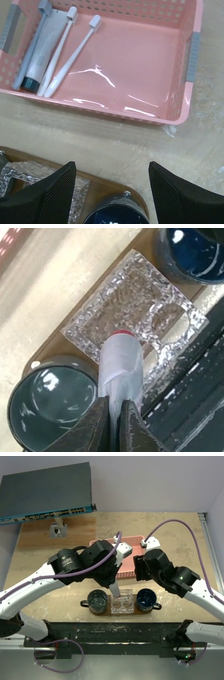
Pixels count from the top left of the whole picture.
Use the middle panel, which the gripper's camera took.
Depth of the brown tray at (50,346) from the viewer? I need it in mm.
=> 387 mm
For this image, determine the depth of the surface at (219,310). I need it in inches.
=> 16.7 in
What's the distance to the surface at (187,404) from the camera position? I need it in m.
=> 0.433 m
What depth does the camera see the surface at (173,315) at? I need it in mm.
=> 312 mm
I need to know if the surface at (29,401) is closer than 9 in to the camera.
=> no
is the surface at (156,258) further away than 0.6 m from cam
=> no
